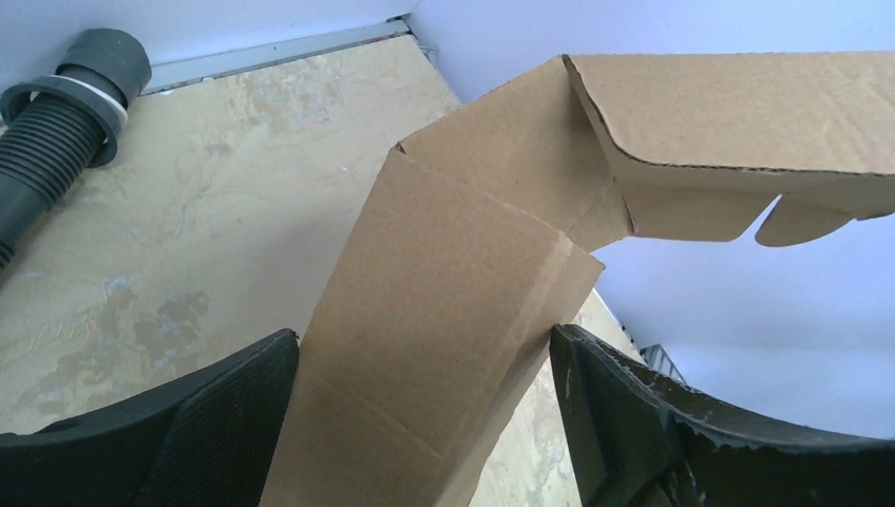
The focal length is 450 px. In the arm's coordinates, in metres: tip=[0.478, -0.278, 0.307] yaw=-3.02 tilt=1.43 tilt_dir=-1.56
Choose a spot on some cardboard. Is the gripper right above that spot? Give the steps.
Cardboard: at (495, 264)
Going straight down, the gripper lands at: (430, 331)
Error right in the picture ≈ 0.000 m
Error up in the picture ≈ 0.010 m
Picture right, in the arm's axes = (cos(yaw), sin(yaw)) = (cos(-3.02), sin(-3.02)) = (-0.993, -0.121)
Picture up, in the arm's axes = (-sin(yaw), cos(yaw)) = (0.121, -0.993)
Move = error right × picture right + error up × picture up = 0.000 × (-0.993, -0.121) + 0.010 × (0.121, -0.993) = (0.001, -0.010) m
Goal = tip + move = (0.478, -0.278) + (0.001, -0.010) = (0.479, -0.288) m
Distance to move = √(0.001² + (-0.010)²) = 0.010 m
Lined up (within 0.02 m)? 0.010 < 0.02, so yes
